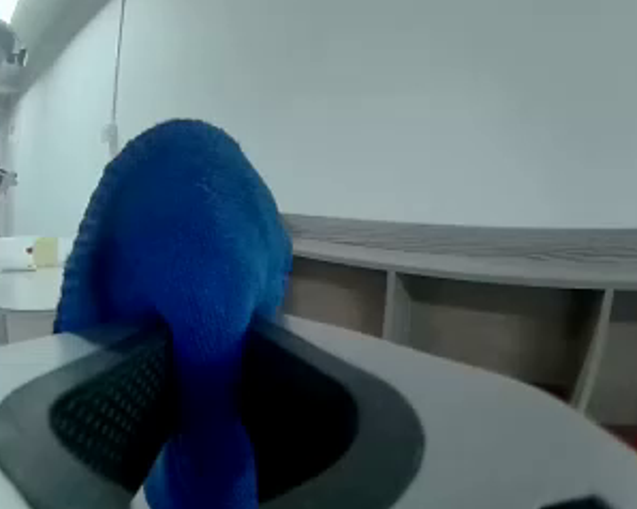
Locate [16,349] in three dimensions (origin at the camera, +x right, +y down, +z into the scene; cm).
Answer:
(-6.8, 2.8, 5.7)

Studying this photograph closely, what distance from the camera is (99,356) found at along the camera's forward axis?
0.065 metres

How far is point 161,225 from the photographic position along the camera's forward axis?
0.090 meters

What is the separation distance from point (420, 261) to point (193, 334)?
0.502 meters

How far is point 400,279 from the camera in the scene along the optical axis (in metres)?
0.568

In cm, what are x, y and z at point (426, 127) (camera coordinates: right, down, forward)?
(21.4, -22.8, 59.3)

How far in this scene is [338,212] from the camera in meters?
0.718

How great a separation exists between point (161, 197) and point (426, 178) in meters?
0.594

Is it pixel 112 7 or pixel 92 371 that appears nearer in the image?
pixel 92 371

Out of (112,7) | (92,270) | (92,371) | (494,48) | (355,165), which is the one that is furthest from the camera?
(112,7)

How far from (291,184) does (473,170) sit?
39.6cm

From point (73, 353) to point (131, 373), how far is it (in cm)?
1.5

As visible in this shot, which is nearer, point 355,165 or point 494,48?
point 494,48

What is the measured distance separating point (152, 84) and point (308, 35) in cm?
74.4

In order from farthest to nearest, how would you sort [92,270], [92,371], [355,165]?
[355,165] > [92,270] > [92,371]

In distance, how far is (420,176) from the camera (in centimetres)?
61.9

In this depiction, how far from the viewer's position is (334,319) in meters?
0.736

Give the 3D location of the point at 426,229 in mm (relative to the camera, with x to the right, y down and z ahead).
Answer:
(199, -40, 617)

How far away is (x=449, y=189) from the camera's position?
0.597 meters

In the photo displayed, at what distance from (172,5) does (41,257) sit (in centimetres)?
115.1

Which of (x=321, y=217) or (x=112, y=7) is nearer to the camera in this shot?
(x=321, y=217)

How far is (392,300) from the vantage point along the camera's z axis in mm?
564

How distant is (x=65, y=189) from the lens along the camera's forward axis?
1.652 m
